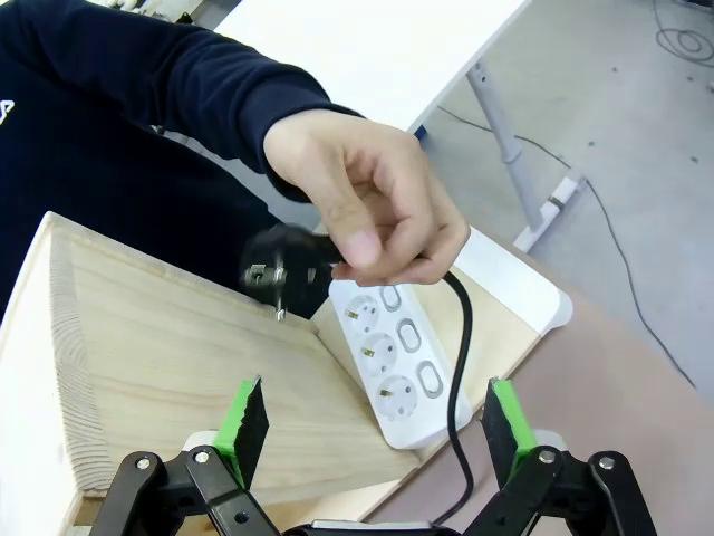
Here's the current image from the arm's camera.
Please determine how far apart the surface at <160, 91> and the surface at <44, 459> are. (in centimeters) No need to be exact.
Looks like 32 centimeters.
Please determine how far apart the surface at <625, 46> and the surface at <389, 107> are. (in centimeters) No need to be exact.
Looks like 157 centimeters.
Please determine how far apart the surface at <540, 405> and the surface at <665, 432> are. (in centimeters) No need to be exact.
Looks like 13 centimeters.
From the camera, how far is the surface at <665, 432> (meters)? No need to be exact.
It's about 0.26 meters away.
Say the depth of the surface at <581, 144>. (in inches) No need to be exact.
About 52 inches.
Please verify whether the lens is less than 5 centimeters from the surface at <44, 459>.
No
